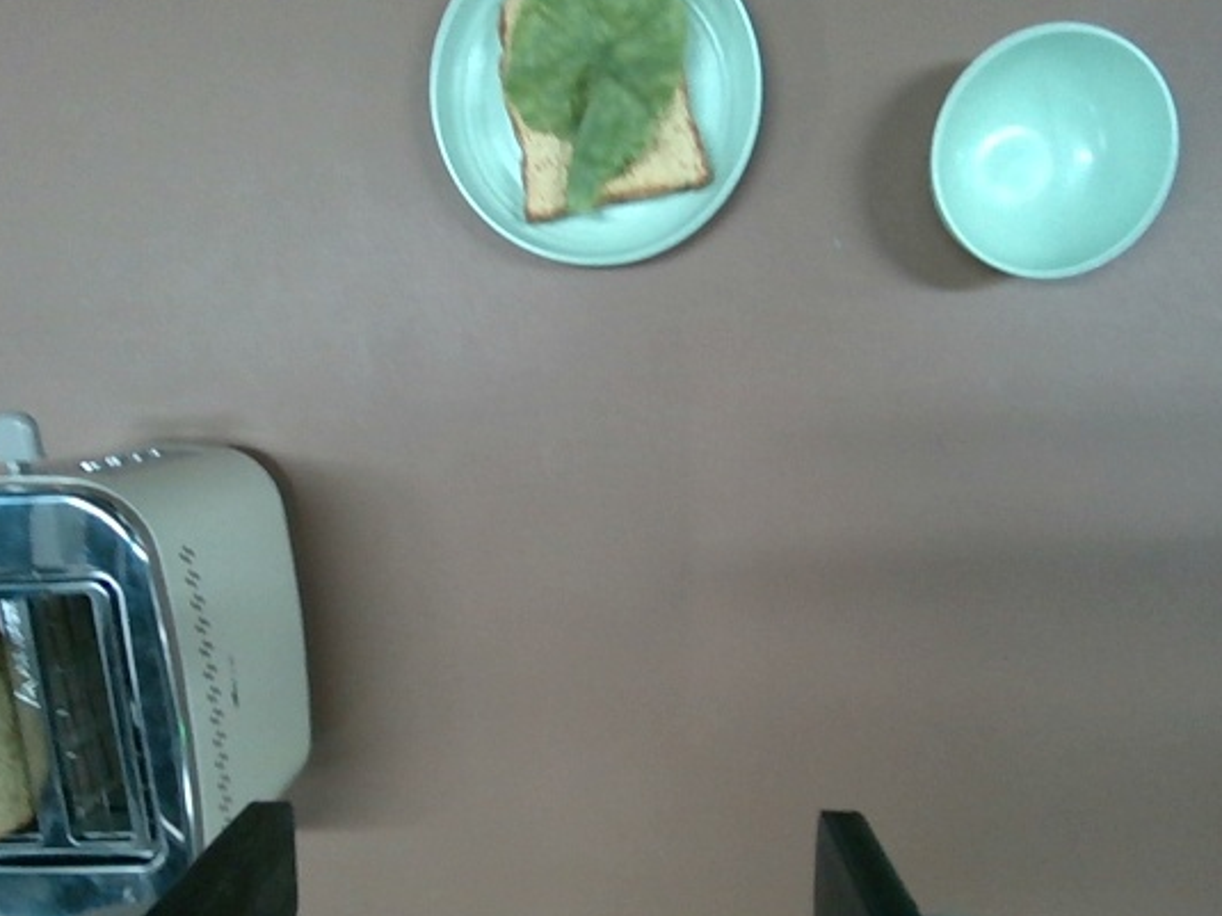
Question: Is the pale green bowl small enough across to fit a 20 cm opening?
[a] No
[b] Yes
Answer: [b] Yes

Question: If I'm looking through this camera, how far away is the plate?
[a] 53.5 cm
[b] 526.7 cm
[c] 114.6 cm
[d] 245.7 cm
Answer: [a] 53.5 cm

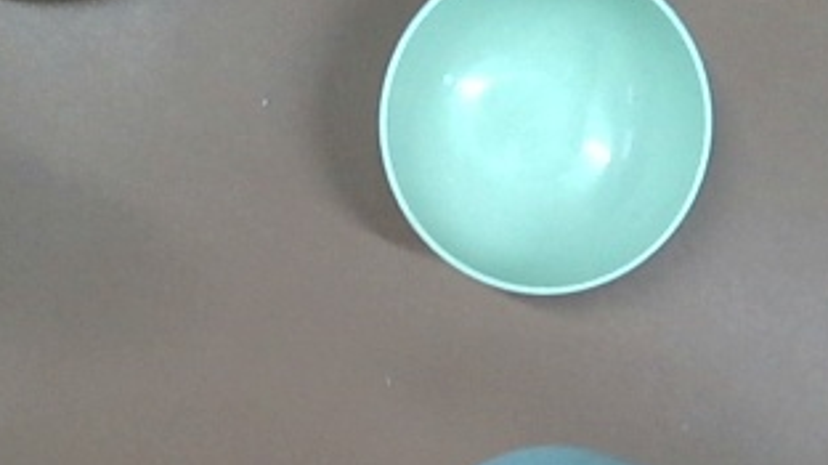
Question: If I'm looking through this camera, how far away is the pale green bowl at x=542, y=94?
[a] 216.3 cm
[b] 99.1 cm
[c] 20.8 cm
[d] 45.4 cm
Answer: [d] 45.4 cm

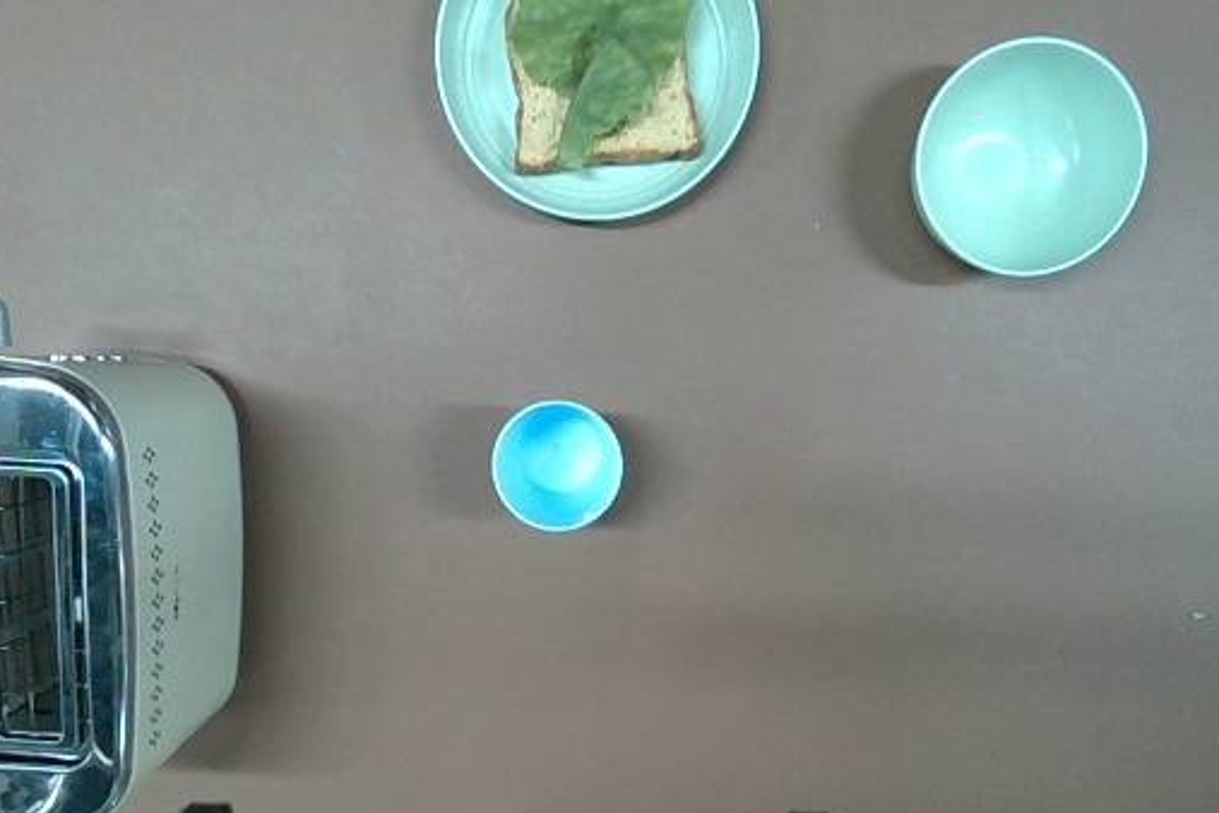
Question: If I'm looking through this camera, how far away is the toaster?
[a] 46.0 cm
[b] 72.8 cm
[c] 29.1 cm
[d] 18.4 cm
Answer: [a] 46.0 cm

